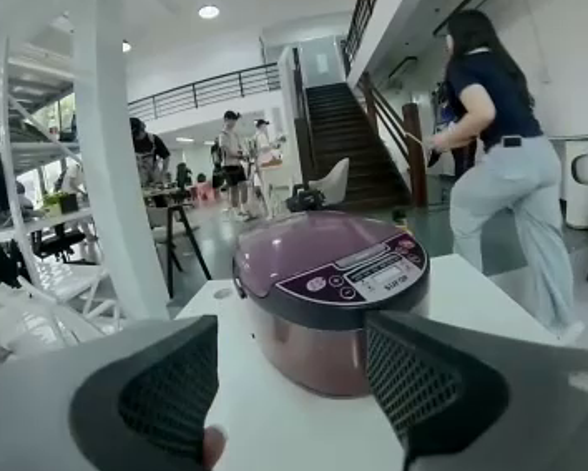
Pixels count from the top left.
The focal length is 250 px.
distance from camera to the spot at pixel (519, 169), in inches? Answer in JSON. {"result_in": 30}
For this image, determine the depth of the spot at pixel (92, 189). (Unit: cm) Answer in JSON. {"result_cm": 116}
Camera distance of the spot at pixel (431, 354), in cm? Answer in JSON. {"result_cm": 6}
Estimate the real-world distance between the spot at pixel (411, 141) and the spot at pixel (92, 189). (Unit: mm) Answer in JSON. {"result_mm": 3080}
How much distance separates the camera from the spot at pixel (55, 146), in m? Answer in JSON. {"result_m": 0.98}
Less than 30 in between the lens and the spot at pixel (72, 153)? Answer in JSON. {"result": false}
